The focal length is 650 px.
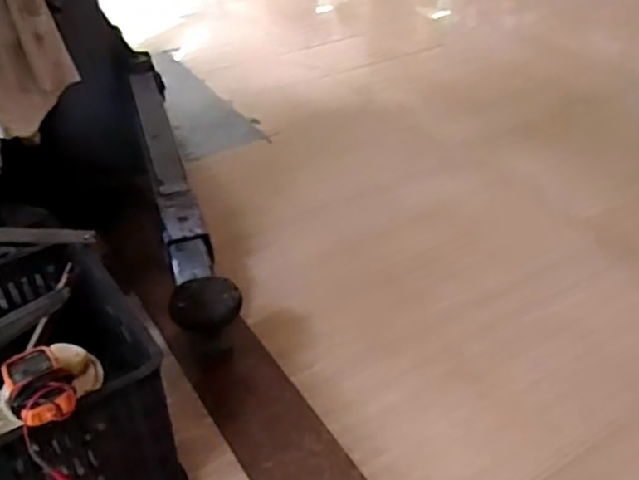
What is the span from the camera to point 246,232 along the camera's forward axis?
1.579 metres

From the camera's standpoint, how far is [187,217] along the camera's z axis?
4.598ft

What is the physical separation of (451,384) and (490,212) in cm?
65.3

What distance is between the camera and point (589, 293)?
55.28 inches

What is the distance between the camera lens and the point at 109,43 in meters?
1.934

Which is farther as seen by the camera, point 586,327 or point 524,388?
point 586,327

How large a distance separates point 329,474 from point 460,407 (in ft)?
0.854

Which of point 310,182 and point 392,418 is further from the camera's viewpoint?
point 310,182

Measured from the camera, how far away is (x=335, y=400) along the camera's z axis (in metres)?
1.107

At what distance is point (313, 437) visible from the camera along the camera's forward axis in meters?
1.078

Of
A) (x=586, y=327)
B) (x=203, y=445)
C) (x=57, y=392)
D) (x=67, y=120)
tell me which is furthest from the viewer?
(x=67, y=120)

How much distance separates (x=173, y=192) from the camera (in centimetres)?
147.2

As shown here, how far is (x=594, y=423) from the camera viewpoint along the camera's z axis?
1131 millimetres

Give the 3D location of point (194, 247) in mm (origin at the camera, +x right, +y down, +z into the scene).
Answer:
(-259, 15, 1357)

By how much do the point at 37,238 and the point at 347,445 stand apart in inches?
22.76

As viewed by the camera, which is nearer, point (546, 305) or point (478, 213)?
point (546, 305)

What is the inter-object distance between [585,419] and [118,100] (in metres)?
1.396

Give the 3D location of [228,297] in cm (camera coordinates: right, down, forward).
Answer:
(-16.1, 10.2, 115.7)

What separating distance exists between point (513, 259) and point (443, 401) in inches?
22.61

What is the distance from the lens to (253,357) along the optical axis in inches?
48.38

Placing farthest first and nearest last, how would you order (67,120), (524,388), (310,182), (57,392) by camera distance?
1. (310,182)
2. (67,120)
3. (524,388)
4. (57,392)

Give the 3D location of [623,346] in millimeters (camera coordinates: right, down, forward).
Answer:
(572, 201, 1231)

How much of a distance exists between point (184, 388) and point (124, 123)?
0.837 metres
